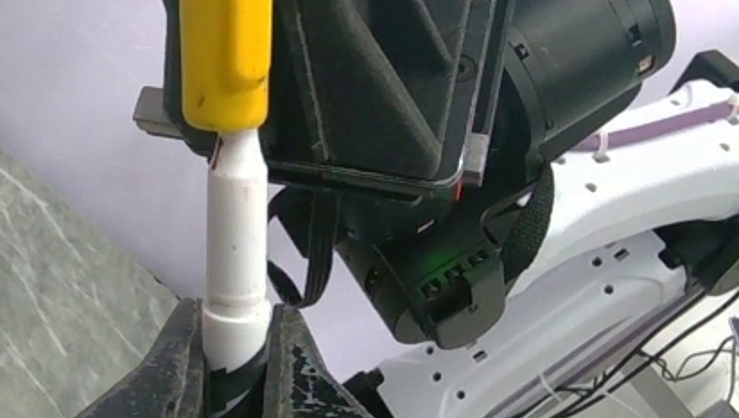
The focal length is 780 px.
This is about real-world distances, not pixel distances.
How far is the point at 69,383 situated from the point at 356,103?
0.442 metres

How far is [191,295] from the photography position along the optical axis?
2.560ft

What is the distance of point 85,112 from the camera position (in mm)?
706

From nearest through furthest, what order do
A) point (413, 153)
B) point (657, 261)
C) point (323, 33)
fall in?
1. point (323, 33)
2. point (413, 153)
3. point (657, 261)

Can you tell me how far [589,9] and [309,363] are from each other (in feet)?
0.601

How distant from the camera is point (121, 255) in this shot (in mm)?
691

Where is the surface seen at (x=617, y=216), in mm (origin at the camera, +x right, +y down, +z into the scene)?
(113, 4, 370)

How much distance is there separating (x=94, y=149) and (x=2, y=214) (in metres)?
0.155

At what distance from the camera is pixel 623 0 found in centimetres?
25.5

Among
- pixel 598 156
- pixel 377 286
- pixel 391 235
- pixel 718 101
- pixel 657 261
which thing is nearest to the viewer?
pixel 391 235

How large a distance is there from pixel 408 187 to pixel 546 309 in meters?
0.341

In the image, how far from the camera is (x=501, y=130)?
0.875ft

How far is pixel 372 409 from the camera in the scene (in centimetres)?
50.1

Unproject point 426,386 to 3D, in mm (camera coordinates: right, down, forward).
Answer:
(34, 111, 488)

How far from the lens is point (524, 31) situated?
24.9 centimetres

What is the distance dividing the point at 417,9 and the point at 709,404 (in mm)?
879

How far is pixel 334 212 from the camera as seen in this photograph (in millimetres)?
248

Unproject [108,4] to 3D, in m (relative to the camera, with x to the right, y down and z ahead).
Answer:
(-0.234, -0.183, 0.676)

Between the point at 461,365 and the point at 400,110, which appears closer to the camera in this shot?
the point at 400,110

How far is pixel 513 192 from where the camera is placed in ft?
0.943

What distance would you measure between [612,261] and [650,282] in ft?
0.082

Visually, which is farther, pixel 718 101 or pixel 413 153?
pixel 718 101

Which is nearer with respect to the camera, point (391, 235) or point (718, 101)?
point (391, 235)
